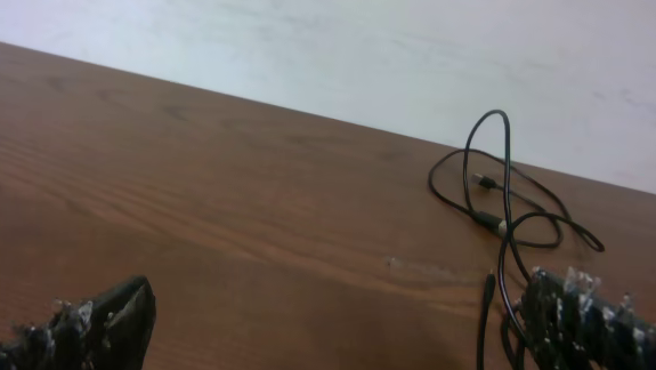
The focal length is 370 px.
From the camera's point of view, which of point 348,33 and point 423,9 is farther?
point 348,33

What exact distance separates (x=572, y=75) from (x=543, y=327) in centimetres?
56.4

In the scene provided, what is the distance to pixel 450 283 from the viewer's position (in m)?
0.345

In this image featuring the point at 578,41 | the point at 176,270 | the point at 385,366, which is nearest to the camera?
the point at 385,366

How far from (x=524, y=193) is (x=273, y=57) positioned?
1.403 feet

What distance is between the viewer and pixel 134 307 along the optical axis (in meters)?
0.086

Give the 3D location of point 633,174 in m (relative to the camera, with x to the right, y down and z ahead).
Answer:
(0.484, -0.017, 0.576)

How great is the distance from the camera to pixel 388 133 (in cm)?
60.8

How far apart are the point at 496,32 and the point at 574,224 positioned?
0.279 meters

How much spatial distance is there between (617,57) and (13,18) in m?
0.967

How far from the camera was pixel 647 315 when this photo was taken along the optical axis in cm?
35.1

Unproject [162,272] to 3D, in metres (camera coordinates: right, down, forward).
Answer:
(-0.135, 0.071, 0.305)

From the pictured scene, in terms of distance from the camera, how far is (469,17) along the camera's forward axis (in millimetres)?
509

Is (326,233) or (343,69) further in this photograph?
(343,69)

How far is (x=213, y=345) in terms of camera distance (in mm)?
260

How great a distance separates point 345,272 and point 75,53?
2.097 feet

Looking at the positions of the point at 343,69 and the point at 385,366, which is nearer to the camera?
the point at 385,366

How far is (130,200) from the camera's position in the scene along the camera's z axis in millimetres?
370

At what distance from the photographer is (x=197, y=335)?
0.867 ft

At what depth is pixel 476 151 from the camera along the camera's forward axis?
60.0cm

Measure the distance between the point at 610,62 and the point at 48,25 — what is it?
893mm

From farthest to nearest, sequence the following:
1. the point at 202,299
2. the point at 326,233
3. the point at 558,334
the point at 326,233, the point at 202,299, the point at 558,334

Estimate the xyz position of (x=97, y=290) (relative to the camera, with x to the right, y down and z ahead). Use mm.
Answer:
(-174, 80, 281)
